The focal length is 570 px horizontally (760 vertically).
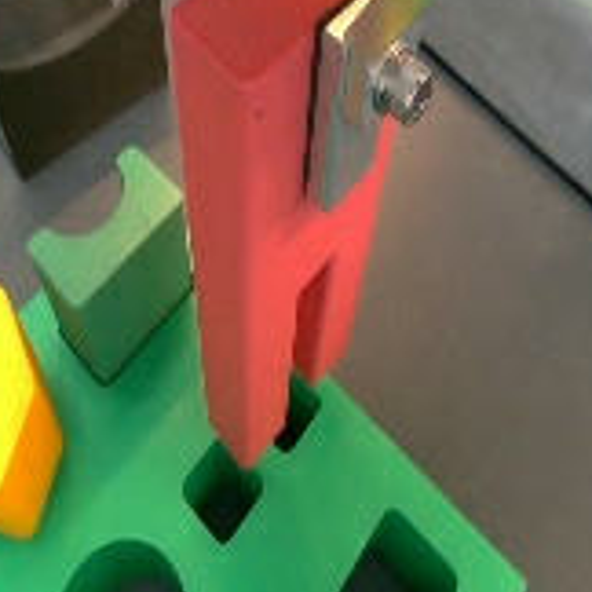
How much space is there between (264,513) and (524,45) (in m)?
0.31

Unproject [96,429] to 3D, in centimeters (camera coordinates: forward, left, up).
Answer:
(25.2, 8.9, -4.5)

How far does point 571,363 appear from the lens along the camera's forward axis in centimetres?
33.9

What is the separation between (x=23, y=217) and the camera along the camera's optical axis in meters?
0.36

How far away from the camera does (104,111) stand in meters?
0.39

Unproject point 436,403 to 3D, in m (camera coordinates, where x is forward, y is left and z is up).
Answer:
(0.323, -0.077, -0.044)

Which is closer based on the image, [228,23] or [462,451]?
[228,23]

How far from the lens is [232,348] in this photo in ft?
0.59

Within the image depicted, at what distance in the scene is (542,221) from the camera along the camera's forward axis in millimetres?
380

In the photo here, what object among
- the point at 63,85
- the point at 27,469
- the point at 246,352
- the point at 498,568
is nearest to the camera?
the point at 246,352

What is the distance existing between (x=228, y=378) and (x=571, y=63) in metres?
0.32

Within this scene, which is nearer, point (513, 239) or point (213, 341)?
point (213, 341)

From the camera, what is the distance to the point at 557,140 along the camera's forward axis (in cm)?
39.4

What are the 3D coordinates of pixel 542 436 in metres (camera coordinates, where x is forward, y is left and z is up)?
(0.319, -0.132, -0.056)

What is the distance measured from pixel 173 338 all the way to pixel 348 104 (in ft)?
0.58

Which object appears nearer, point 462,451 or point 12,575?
point 12,575

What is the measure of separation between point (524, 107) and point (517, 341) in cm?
13.7

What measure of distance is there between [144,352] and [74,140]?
0.17 meters

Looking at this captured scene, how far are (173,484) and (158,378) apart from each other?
39 millimetres

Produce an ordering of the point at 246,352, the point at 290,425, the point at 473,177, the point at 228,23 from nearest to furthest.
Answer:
the point at 228,23 → the point at 246,352 → the point at 290,425 → the point at 473,177

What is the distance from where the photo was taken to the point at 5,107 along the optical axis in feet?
1.08

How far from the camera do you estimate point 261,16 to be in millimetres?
115

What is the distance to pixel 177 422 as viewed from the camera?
257 mm
